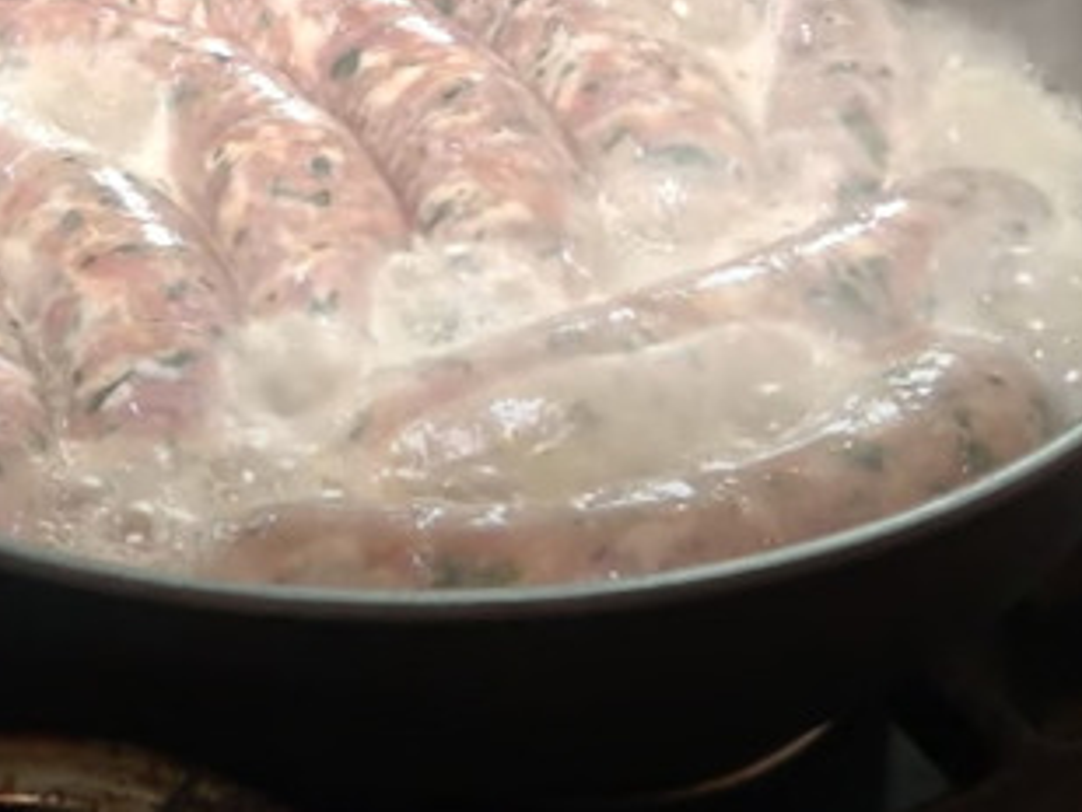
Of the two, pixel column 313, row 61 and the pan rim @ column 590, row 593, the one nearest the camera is the pan rim @ column 590, row 593.
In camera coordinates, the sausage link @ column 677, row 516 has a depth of 62.3 cm.
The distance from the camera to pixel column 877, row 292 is 67.9 cm.
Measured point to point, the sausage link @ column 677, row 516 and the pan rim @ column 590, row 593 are 5.3 cm apart.
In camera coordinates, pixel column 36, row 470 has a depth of 65.3 cm.
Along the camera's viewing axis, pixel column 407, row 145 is 73.1 cm out.
